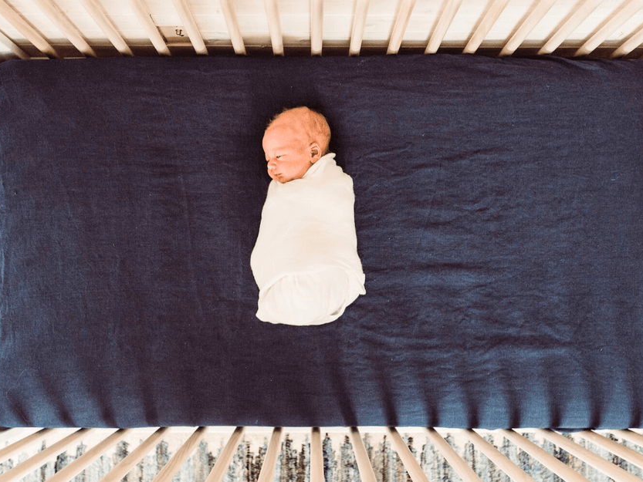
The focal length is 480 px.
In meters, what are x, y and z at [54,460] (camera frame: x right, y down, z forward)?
(-0.86, 0.71, 1.57)

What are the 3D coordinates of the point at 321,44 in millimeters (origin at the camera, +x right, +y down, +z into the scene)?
(0, -517, 1265)

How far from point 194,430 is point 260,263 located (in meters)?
0.55

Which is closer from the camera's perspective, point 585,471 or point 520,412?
point 520,412

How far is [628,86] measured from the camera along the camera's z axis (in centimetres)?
128

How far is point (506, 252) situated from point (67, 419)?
1.24 metres

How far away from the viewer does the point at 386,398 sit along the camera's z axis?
126 centimetres

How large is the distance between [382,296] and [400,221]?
205 millimetres

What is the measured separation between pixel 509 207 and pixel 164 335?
975 millimetres

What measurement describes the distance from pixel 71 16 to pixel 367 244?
96cm

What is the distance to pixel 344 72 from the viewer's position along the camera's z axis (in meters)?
1.30

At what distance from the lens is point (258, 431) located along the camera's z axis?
1493 millimetres

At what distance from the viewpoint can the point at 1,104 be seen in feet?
4.27

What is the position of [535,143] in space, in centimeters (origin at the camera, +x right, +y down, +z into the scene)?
(57, -26, 128)

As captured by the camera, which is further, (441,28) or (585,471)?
(585,471)

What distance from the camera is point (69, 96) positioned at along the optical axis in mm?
1298

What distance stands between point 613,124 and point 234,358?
1187mm

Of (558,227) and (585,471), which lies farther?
(585,471)

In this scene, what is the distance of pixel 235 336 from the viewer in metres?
1.27

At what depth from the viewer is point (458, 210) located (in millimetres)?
1284

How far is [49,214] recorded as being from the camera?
129cm
